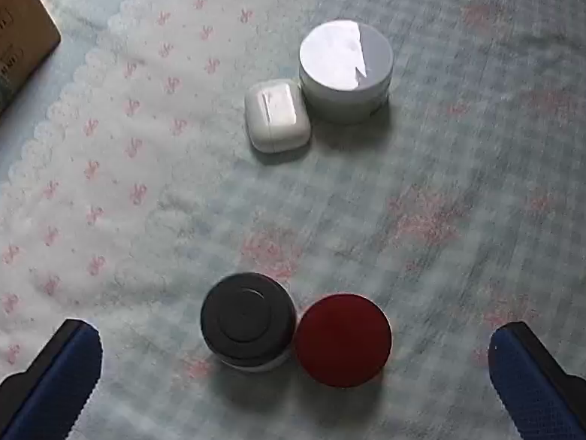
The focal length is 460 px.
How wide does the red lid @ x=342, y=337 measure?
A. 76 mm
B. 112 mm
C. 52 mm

C

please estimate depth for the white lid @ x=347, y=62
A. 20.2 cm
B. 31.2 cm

B

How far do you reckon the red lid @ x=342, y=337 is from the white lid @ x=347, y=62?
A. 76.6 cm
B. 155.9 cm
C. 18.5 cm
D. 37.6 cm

C

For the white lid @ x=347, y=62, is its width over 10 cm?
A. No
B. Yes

A

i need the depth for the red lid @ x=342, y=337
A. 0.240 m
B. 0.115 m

A

